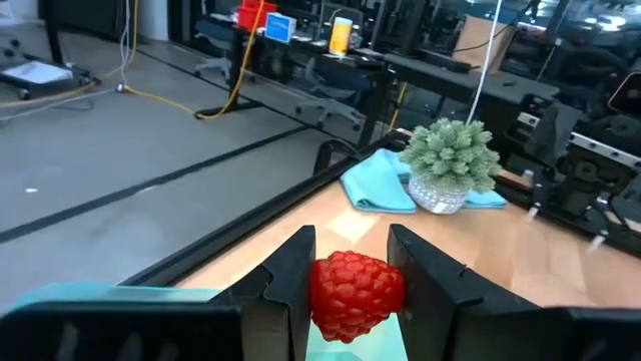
In this image, the depth of point (338, 291) is roughly 8.4 centimetres.
In this image, the depth of the bumpy red raspberry at (357, 294) is roughly 8.4 centimetres.
Judging by eye, point (521, 126) is 38.5 centimetres from the camera.
Of point (94, 70) and point (542, 299), the one farther from the camera is point (94, 70).
